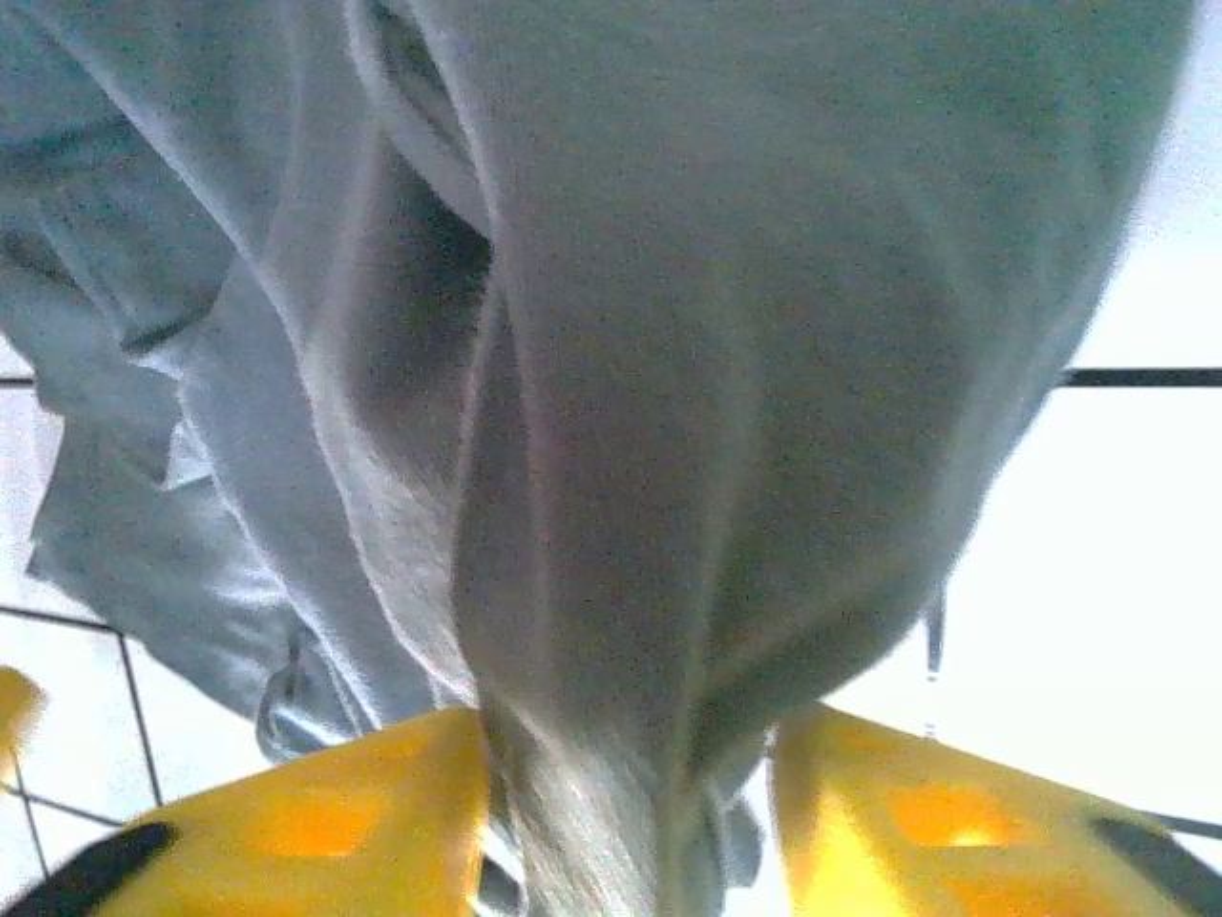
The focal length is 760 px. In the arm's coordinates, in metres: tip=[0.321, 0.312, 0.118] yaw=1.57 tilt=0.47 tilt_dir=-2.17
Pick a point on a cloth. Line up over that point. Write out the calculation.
Cloth: pixel (680, 306)
Where the gripper would land: (627, 745)
Offset right in the picture ≈ 0.005 m
Offset up in the picture ≈ 0.053 m
Picture right, in the arm's axes = (cos(yaw), sin(yaw)) = (cos(1.57), sin(1.57)) = (0.001, 1.000)
Picture up, in the arm's axes = (-sin(yaw), cos(yaw)) = (-1.000, 0.001)
Move = offset right × picture right + offset up × picture up = 0.005 × (0.001, 1.000) + 0.053 × (-1.000, 0.001) = (-0.053, 0.005) m
New position = tip + move = (0.321, 0.312) + (-0.053, 0.005) = (0.268, 0.317) m
Distance to move = √((-0.053)² + 0.005²) = 0.053 m
Lined up before moving (within 0.02 m)? 0.053 ≥ 0.02, so no
